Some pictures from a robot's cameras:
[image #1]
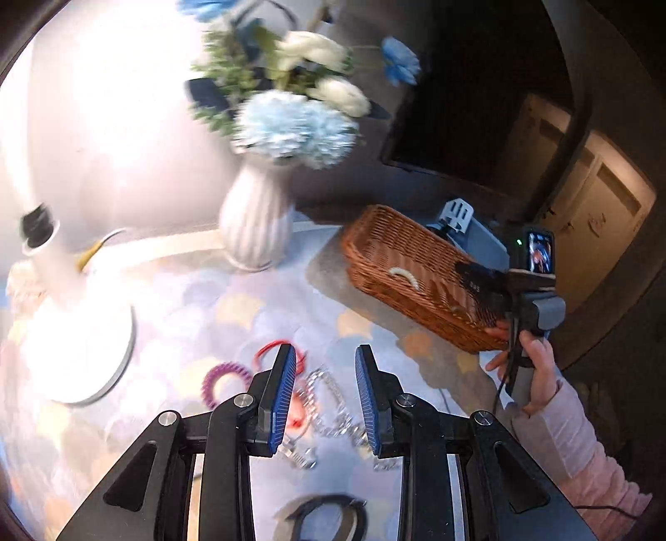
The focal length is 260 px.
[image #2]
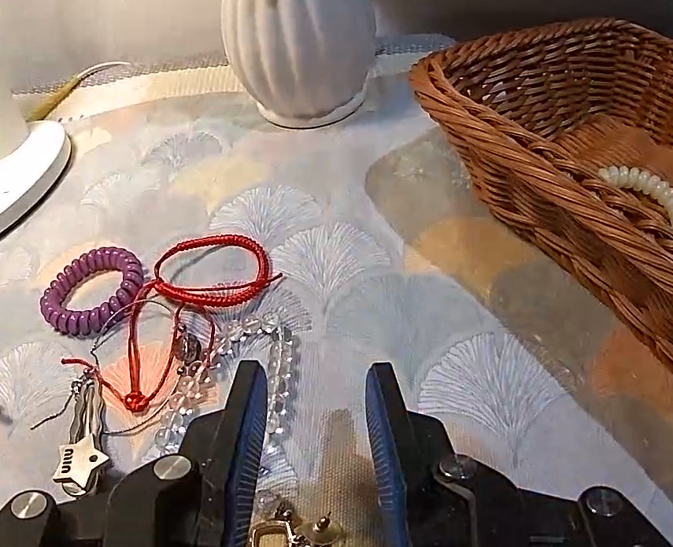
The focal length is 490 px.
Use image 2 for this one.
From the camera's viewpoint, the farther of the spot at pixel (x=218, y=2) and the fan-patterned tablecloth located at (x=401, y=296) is the spot at pixel (x=218, y=2).
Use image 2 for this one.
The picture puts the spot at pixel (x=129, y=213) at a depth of 25.7 centimetres.
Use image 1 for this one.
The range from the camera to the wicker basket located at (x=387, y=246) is 45.5 centimetres.
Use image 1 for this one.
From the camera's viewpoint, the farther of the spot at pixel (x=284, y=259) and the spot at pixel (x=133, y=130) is the spot at pixel (x=284, y=259).
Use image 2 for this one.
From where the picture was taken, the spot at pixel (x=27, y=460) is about 15.5 centimetres away.
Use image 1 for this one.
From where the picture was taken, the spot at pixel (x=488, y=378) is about 32.1 centimetres away.
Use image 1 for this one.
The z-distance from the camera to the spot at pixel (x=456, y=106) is 28.5 centimetres.
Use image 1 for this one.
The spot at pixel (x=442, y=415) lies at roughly 6.8 centimetres from the camera.
